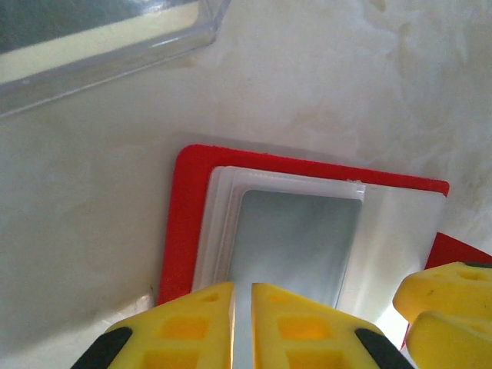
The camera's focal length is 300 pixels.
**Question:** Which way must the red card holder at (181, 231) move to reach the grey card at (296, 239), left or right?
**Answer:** right

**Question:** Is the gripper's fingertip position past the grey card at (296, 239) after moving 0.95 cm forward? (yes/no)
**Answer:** No

